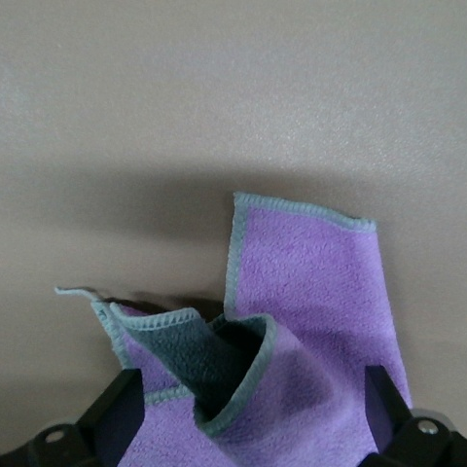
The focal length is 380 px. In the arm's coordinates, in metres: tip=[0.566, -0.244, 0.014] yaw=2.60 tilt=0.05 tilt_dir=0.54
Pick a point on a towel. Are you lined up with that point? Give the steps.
Towel: at (260, 386)
Where the gripper would land: (255, 372)
Gap right in the picture: about 0.003 m
Gap up in the picture: about 0.007 m, after correcting for the viewing angle (in raw pixels, the point is below the landing spot)
Picture right, in the arm's axes = (cos(yaw), sin(yaw)) = (cos(2.60), sin(2.60)) = (-0.857, 0.516)
Picture up, in the arm's axes = (-sin(yaw), cos(yaw)) = (-0.516, -0.857)
Move = gap right * picture right + gap up * picture up = 0.003 * (-0.857, 0.516) + 0.007 * (-0.516, -0.857) = (-0.006, -0.004) m
Target = tip + move = (0.566, -0.244) + (-0.006, -0.004) = (0.560, -0.248) m
Length of the move = sqrt((-0.006)^2 + (-0.004)^2) = 0.007 m
Lined up (within 0.02 m)? 0.007 < 0.02, so yes
